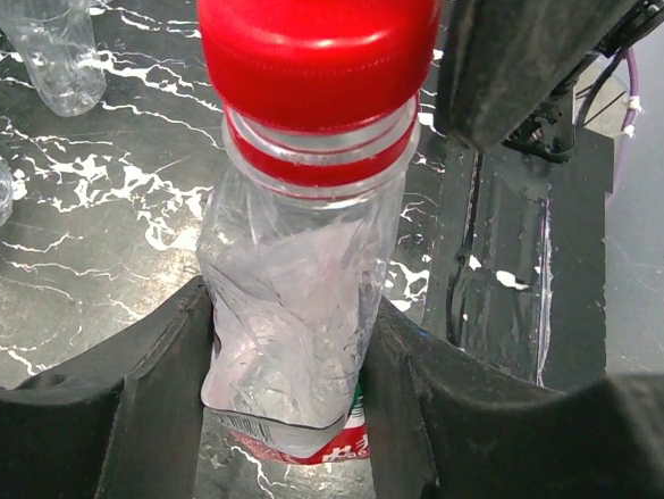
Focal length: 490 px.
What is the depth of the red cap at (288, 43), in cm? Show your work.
True span ≈ 2.9 cm
Endpoints: (202, 43), (434, 43)
Apparent span = 434 - 202 = 232 px
Distance = focal length × true span / apparent span = 490 × 2.9 / 232 = 6.1 cm
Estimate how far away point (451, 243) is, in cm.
40.2
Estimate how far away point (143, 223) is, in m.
0.363
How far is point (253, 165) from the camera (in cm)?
7.7
